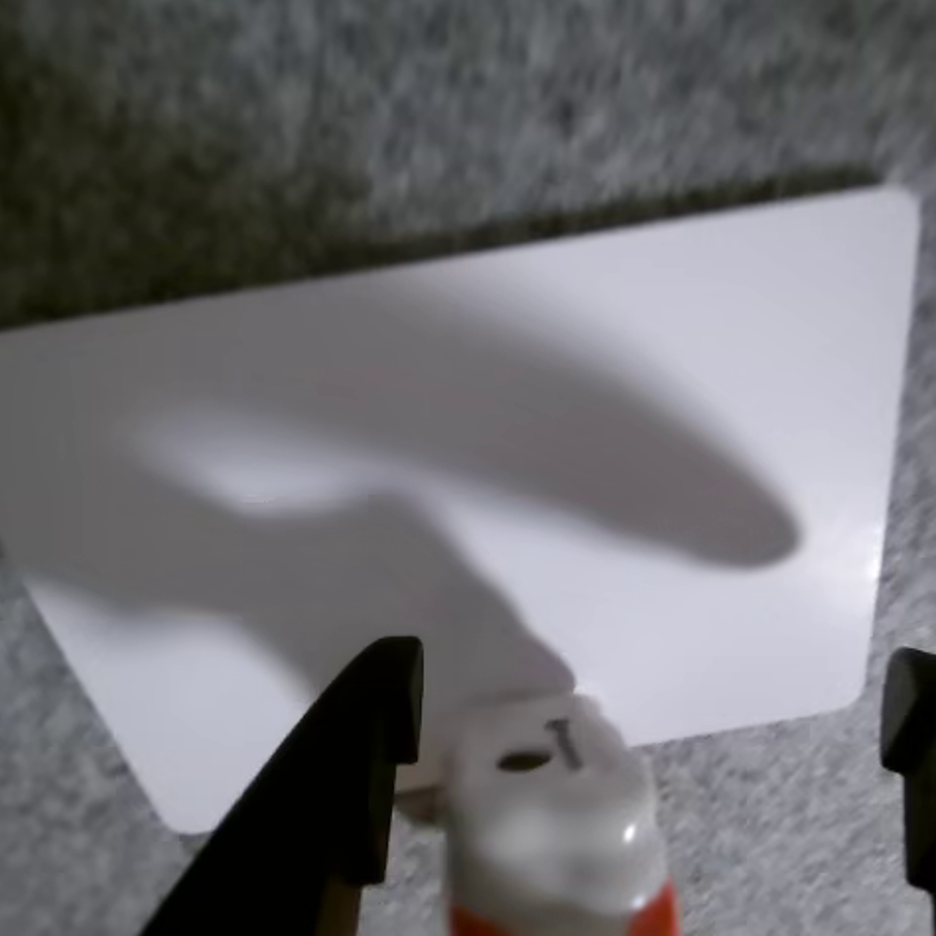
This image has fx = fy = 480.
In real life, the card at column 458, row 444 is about 18.5 cm long.
